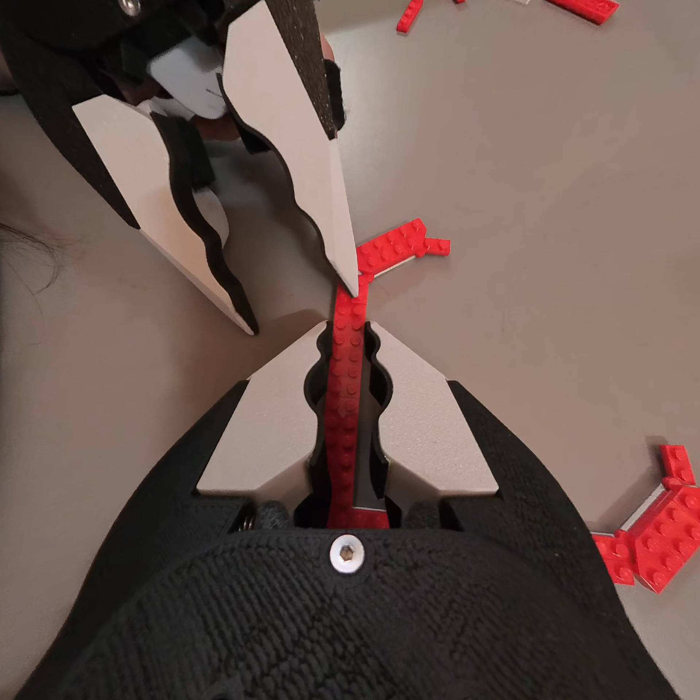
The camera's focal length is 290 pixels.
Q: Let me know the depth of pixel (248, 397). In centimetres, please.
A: Maybe 8.9 centimetres.
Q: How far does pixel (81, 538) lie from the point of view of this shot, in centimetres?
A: 13.7 centimetres.
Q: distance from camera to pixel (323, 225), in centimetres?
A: 12.1 centimetres, roughly.
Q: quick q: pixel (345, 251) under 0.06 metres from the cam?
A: no
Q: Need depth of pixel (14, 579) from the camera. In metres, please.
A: Maybe 0.133 metres.
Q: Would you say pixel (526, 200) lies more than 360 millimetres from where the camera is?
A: no
